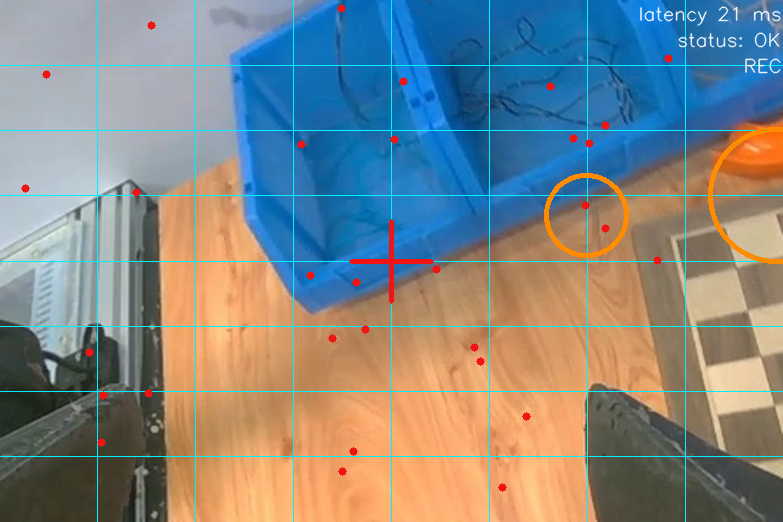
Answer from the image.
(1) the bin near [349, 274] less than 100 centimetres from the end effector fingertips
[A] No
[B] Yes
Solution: [B] Yes
